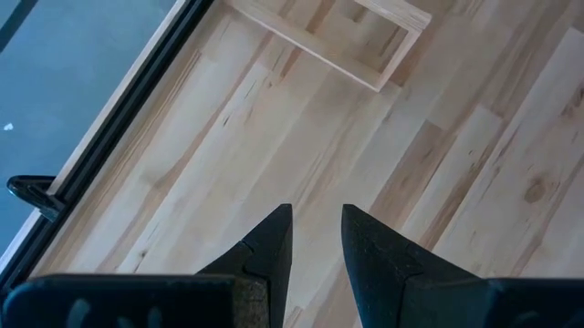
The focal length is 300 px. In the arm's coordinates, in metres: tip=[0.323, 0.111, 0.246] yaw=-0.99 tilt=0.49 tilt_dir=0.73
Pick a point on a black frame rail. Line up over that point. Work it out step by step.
Black frame rail: pixel (37, 240)
Spot straight below the gripper: (320, 210)
Error right in the image ≈ -0.353 m
Error up in the image ≈ -0.037 m
Image right, in the arm's axes = (cos(yaw), sin(yaw)) = (cos(-0.99), sin(-0.99)) = (0.549, -0.836)
Image up, in the arm's axes = (-sin(yaw), cos(yaw)) = (0.836, 0.549)
Move = error right × image right + error up × image up = -0.353 × (0.549, -0.836) + (-0.037) × (0.836, 0.549) = (-0.225, 0.275) m
New position = tip + move = (0.323, 0.111) + (-0.225, 0.275) = (0.098, 0.386) m
Length of the move = √((-0.225)² + 0.275²) = 0.355 m
Already lined up (within 0.02 m)? 0.355 ≥ 0.02, so no
